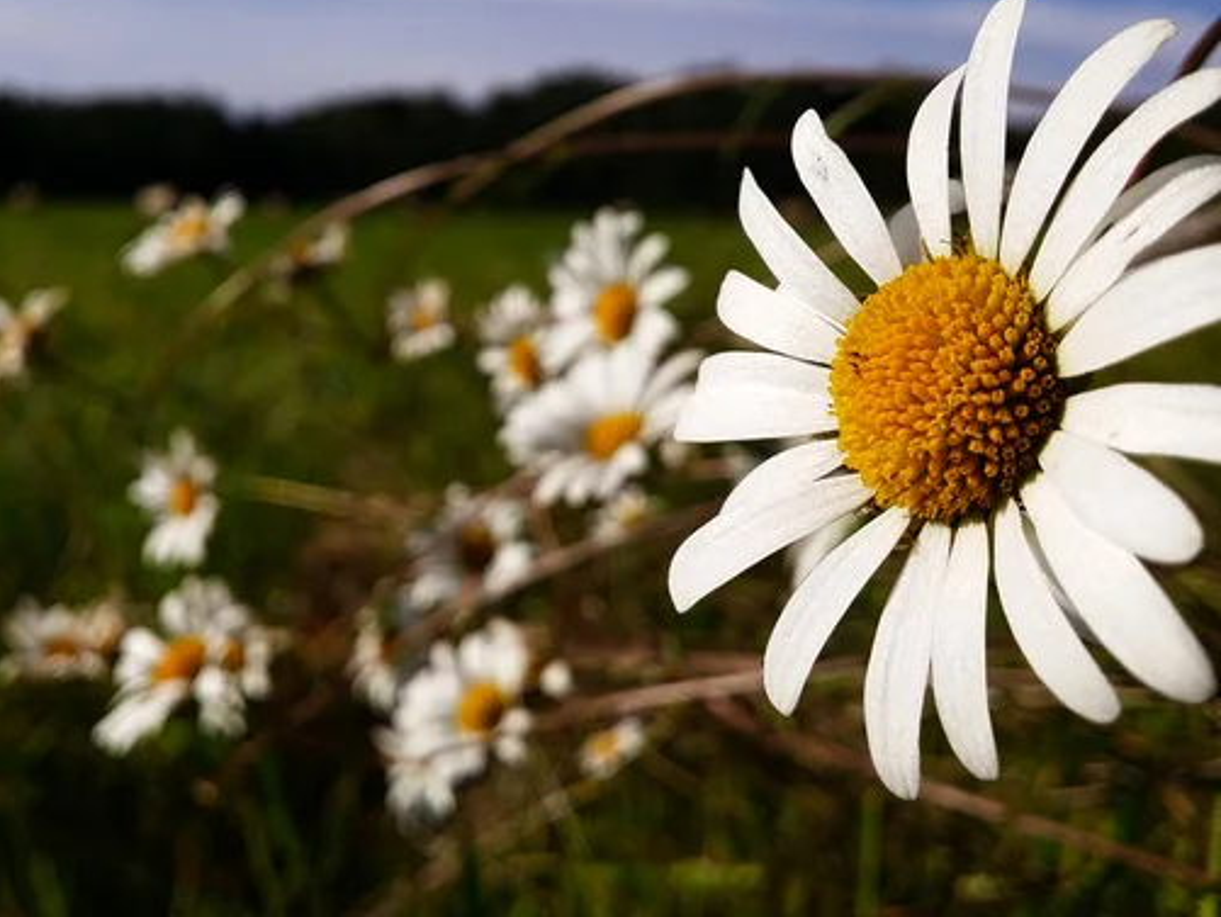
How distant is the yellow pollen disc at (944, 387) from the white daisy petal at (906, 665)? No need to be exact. approx. 2 centimeters
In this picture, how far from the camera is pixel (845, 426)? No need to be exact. approx. 16 centimeters
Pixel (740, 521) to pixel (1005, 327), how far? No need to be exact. approx. 2 centimeters
